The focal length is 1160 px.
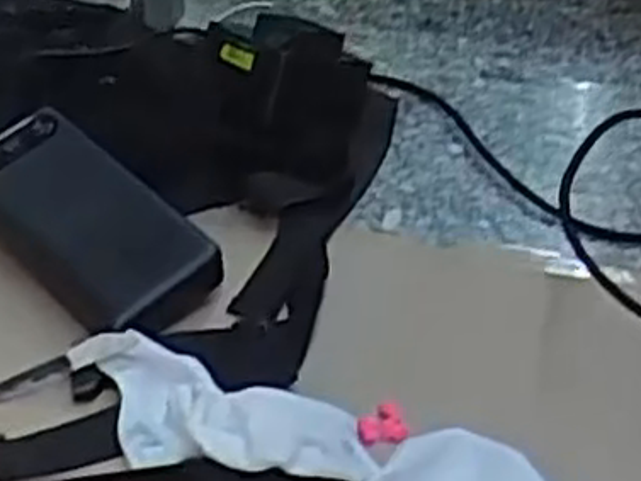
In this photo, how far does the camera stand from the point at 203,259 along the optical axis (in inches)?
22.56

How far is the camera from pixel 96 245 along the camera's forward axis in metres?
0.600

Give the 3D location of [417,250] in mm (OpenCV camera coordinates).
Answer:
(52, 5, 633)

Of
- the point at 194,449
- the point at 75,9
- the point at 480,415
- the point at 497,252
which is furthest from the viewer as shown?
the point at 75,9

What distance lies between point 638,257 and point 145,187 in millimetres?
260

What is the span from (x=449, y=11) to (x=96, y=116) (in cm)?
32.4

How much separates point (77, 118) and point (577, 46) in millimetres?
361

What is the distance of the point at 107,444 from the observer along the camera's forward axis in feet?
1.694

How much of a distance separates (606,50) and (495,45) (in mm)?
73

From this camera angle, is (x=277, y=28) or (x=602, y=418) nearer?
(x=602, y=418)

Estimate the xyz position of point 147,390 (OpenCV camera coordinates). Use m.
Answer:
(-0.078, 0.067, 0.524)

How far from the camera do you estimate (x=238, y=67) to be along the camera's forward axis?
2.159 feet

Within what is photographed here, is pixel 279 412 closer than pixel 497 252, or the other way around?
pixel 279 412

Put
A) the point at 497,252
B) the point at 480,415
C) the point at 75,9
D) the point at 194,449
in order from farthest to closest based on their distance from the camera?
1. the point at 75,9
2. the point at 497,252
3. the point at 480,415
4. the point at 194,449

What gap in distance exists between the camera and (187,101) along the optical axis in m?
0.638

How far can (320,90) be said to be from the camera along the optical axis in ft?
2.172

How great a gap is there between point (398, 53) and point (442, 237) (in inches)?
7.84

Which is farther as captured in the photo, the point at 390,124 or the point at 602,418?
the point at 390,124

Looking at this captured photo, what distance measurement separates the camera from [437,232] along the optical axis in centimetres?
63.8

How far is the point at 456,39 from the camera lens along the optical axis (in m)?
0.810

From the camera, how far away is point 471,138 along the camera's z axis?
70.8 centimetres

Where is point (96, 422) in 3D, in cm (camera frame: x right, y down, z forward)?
(-10.1, 8.2, 52.7)

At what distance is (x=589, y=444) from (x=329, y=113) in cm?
23.0
